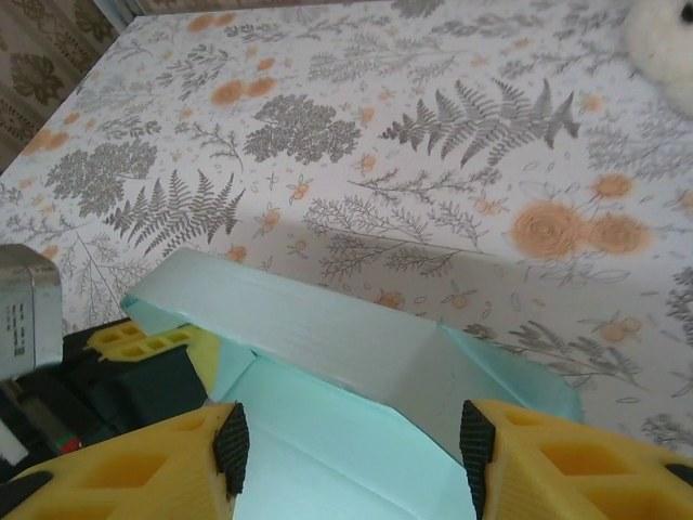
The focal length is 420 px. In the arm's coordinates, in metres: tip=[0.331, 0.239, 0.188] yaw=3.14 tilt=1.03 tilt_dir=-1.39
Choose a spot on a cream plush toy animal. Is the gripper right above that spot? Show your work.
Cream plush toy animal: at (657, 26)
Spot straight below the gripper: (439, 479)
Offset right in the image ≈ 0.185 m
Offset up in the image ≈ 0.262 m
Image right, in the arm's axes = (cos(yaw), sin(yaw)) = (cos(3.14), sin(3.14)) = (-1.000, 0.002)
Image up, in the arm's axes = (-sin(yaw), cos(yaw)) = (-0.002, -1.000)
Move = offset right · image right + offset up · image up = 0.185 · (-1.000, 0.002) + 0.262 · (-0.002, -1.000) = (-0.186, -0.262) m
Goal = tip + move = (0.331, 0.239) + (-0.186, -0.262) = (0.145, -0.023) m
Length of the move = √((-0.186)² + (-0.262)²) = 0.321 m
Lined up (within 0.02 m)? 0.321 ≥ 0.02, so no
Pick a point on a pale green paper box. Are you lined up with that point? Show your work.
Pale green paper box: at (352, 387)
Spot straight below the gripper: (439, 479)
Offset right in the image ≈ -0.012 m
Offset up in the image ≈ 0.018 m
Image right, in the arm's axes = (cos(yaw), sin(yaw)) = (cos(3.14), sin(3.14)) = (-1.000, 0.002)
Image up, in the arm's axes = (-sin(yaw), cos(yaw)) = (-0.002, -1.000)
Move = offset right · image right + offset up · image up = -0.012 · (-1.000, 0.002) + 0.018 · (-0.002, -1.000) = (0.012, -0.018) m
Goal = tip + move = (0.331, 0.239) + (0.012, -0.018) = (0.343, 0.221) m
Length of the move = √(0.012² + (-0.018)²) = 0.022 m
Lined up (within 0.02 m)? 0.022 ≥ 0.02, so no
